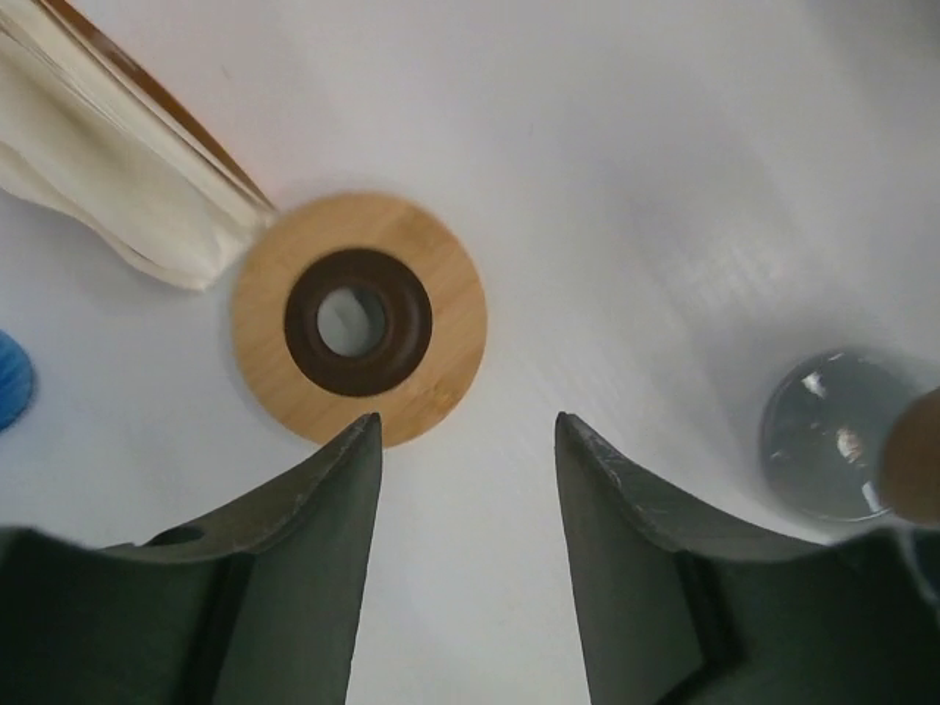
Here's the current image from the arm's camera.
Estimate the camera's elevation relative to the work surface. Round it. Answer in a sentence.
It's 27cm up.

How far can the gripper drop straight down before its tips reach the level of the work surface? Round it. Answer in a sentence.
I'd estimate 12cm.

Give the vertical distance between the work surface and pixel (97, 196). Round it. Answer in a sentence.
Its height is 6cm.

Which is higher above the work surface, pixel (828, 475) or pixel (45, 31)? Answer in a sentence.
Pixel (45, 31) is higher.

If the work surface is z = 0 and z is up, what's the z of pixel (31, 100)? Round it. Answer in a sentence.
It's 9cm up.

